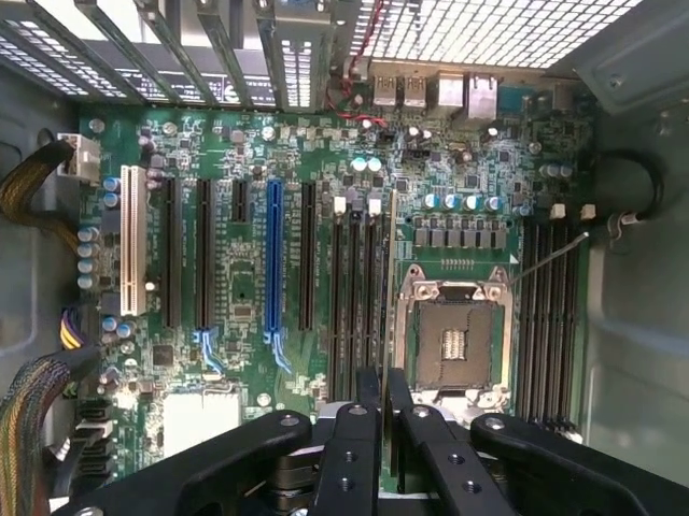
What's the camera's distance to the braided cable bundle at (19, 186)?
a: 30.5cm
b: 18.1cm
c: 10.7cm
b
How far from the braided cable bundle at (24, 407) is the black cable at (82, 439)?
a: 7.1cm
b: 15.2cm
a
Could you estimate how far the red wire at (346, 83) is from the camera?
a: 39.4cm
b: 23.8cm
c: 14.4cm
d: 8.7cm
b
